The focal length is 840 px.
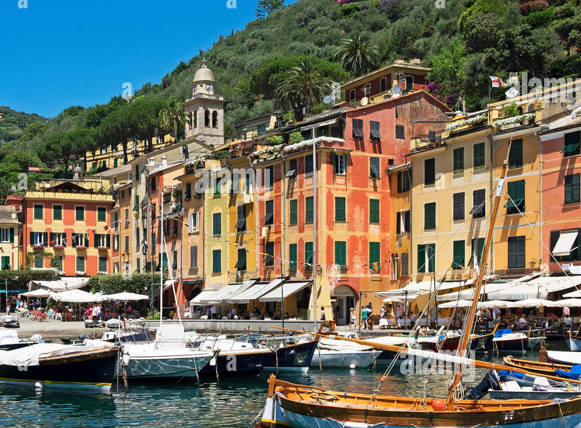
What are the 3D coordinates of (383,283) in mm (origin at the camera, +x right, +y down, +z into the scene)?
(6785, 5098, 62397)

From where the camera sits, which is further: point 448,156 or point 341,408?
point 448,156

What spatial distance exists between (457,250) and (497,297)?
26.4 ft

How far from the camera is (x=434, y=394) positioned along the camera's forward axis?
3400 centimetres

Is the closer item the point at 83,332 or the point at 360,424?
the point at 360,424

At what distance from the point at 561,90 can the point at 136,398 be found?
34.9 meters

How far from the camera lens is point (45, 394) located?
36.0m

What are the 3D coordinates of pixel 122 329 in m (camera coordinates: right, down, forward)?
(-10.49, 7.18, 51.74)

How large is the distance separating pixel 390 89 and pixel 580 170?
25.1m

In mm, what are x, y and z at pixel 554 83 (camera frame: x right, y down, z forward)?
(20110, -9925, 65747)

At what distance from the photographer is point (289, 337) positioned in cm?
4886

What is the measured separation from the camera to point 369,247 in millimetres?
62265

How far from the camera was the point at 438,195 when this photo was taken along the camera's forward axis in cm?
5847

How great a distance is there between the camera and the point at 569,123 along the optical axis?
50090mm

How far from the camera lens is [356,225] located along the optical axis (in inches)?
2425

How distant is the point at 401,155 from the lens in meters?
64.2

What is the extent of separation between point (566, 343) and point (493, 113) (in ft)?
52.3

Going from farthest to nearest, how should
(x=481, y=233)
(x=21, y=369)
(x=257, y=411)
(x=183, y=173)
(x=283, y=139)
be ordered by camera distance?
(x=183, y=173)
(x=283, y=139)
(x=481, y=233)
(x=21, y=369)
(x=257, y=411)

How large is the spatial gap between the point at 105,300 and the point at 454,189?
97.8ft

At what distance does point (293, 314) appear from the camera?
61.3 m

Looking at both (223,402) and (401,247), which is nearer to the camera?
(223,402)

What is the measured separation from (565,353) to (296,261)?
1132 inches

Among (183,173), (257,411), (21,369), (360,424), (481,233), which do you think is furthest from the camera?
(183,173)
